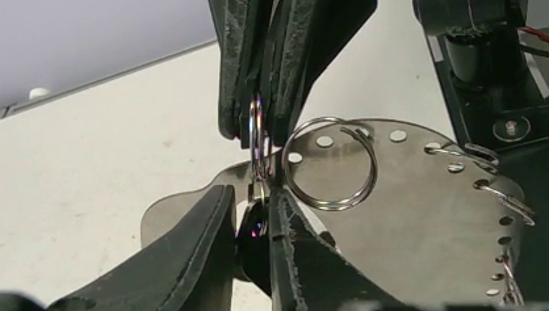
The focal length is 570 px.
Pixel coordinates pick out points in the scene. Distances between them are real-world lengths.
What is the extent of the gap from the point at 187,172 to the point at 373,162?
1.626 ft

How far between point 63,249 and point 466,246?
0.56 m

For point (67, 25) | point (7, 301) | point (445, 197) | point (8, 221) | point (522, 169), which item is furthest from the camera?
point (67, 25)

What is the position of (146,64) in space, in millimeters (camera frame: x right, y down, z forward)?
(-190, -135, 838)

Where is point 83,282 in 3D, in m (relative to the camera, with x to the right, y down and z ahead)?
(-0.195, 0.130, 0.583)

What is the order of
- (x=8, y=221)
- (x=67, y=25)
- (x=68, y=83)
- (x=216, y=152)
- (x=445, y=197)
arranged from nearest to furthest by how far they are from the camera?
(x=445, y=197)
(x=216, y=152)
(x=8, y=221)
(x=67, y=25)
(x=68, y=83)

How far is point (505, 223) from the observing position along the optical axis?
15.9cm

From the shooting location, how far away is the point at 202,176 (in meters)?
0.62

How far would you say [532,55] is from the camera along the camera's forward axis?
0.55 m

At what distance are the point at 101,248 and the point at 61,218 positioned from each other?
0.10 m

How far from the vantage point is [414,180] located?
15.6 centimetres

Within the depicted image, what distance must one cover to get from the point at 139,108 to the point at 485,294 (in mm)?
655

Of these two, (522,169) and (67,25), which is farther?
(67,25)

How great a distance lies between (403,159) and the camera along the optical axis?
0.510 feet

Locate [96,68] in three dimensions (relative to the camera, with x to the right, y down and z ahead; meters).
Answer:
(-0.292, -0.142, 0.924)

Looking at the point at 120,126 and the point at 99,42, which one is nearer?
the point at 120,126

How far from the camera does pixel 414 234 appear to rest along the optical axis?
0.513 ft

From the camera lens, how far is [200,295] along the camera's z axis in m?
0.09

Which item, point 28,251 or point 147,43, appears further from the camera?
point 147,43

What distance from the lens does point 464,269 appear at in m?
0.16

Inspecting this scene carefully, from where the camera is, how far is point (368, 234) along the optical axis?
15.5cm

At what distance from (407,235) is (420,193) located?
1.2 cm
